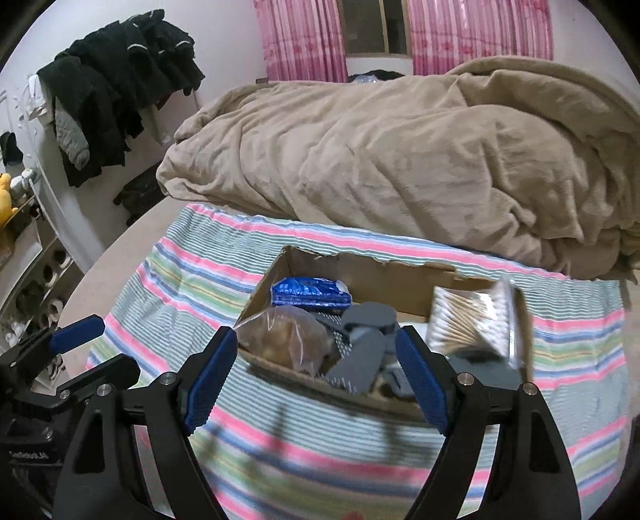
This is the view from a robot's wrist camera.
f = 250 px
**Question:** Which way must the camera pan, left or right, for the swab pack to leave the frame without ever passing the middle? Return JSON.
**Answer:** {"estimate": "left"}

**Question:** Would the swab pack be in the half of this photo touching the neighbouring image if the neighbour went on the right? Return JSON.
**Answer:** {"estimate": "yes"}

